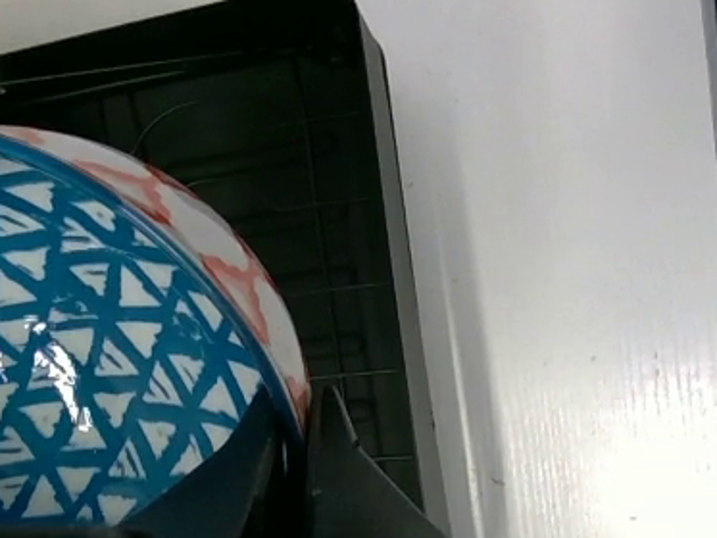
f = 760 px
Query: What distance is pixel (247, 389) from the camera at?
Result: roughly 16.3 centimeters
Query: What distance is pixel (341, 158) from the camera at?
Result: roughly 34.1 centimeters
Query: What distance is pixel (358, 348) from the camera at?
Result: roughly 33.9 centimeters
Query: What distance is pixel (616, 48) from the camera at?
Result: roughly 35.1 centimeters
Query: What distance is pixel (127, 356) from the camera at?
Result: roughly 17.6 centimeters
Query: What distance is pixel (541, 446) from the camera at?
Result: roughly 35.2 centimeters
